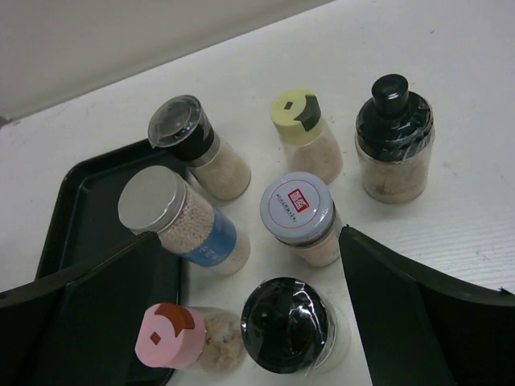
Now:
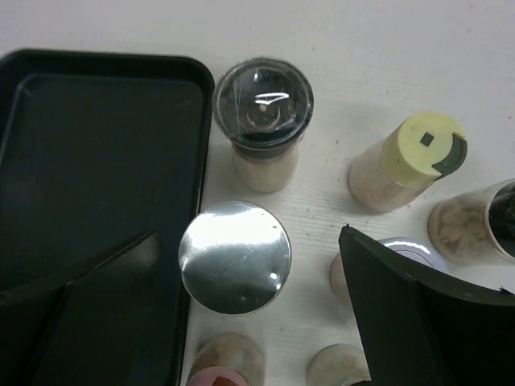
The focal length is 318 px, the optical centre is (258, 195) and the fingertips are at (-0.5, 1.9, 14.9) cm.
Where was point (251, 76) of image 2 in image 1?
[164, 110]
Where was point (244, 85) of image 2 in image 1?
[161, 115]
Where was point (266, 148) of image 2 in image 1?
[176, 141]
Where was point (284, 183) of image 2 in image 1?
[241, 187]
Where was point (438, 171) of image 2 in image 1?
[299, 121]
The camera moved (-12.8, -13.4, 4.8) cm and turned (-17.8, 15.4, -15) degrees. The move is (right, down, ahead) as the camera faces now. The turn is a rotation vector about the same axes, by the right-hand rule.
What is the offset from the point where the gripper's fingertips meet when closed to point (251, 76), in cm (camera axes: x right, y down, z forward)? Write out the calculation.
In image 1: (164, 110)
Lens distortion: small
With the camera's turn undone = (164, 110) rotated by (17.8, -15.4, 15) degrees = (84, -74)
Parallax in x = 84 - 251 = -167 px
Pixels from centre = 84 - 258 = -174 px
Depth = (focal length × move right - pixels from centre × move ahead) / parallax = (318 × (-12.8) - (-174) × 4.8) / (-167) = (-4070.4 - (-835.2)) / (-167) = -3235.2 / (-167) = 19.4 cm
Right of the camera = (x - centre x) × depth / focal length = (251 - 258) × 19.4 / 318 = -0.4 cm
Down from the camera = (y - centre y) × depth / focal length = (76 - 195) × 19.4 / 318 = -7.3 cm
Offset = (right, down, depth) - fingertips = (-0.4, -7.3, 19.4) - (-0.5, 1.9, 14.9) = (0.1, -9.2, 4.5) cm
If I closed now, would that point be between the fingertips? no
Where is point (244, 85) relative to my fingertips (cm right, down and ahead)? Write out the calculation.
In image 1: (161, 115)
Lens distortion: small
With the camera's turn undone = (161, 115) rotated by (17.8, -15.4, 15) degrees = (79, -68)
Parallax in x = 79 - 244 = -165 px
Pixels from centre = 79 - 258 = -179 px
Depth = (focal length × move right - pixels from centre × move ahead) / parallax = (318 × (-12.8) - (-179) × 4.8) / (-165) = (-4070.4 - (-859.2)) / (-165) = -3211.2 / (-165) = 19.5 cm
Right of the camera = (x - centre x) × depth / focal length = (244 - 258) × 19.5 / 318 = -0.9 cm
Down from the camera = (y - centre y) × depth / focal length = (85 - 195) × 19.5 / 318 = -6.7 cm
Offset = (right, down, depth) - fingertips = (-0.9, -6.7, 19.5) - (-0.5, 1.9, 14.9) = (-0.4, -8.6, 4.6) cm
If I closed now, would that point be between the fingertips? no
